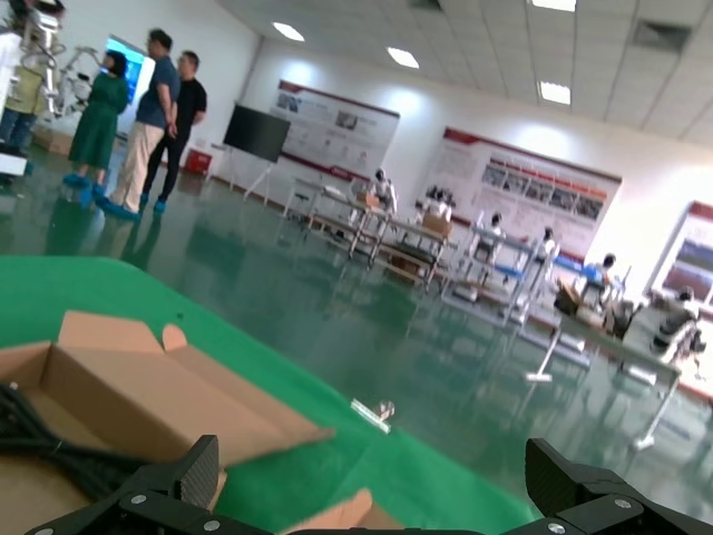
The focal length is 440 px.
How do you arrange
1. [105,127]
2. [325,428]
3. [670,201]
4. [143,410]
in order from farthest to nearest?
1. [670,201]
2. [105,127]
3. [325,428]
4. [143,410]

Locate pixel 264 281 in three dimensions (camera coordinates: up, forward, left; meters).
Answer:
(-0.091, 3.378, 0.726)

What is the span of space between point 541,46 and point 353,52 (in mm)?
2871

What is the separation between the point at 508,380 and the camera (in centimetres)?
314.4

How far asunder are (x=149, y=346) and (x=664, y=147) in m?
6.080

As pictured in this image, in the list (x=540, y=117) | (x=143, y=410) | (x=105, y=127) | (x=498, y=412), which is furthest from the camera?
(x=540, y=117)

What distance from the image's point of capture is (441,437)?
6.856 ft

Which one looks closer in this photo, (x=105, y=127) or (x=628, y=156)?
(x=105, y=127)

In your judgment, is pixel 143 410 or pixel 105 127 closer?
pixel 143 410

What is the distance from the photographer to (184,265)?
3131 millimetres

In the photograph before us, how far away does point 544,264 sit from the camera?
4.530 metres

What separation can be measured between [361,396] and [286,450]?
70.23 inches

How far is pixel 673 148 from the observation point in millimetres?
5001

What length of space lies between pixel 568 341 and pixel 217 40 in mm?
6361

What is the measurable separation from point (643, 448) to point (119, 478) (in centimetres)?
324.8

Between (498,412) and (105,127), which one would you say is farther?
(105,127)

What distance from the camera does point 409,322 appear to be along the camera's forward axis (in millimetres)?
3660

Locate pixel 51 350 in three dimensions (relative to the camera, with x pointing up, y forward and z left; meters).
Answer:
(-0.083, 0.442, 0.314)

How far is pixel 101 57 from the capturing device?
5667 mm

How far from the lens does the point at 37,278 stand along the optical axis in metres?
0.662

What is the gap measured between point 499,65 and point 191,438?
566.9cm

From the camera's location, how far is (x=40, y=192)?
12.065 ft

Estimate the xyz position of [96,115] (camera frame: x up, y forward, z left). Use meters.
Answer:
(1.552, 4.345, 2.637)
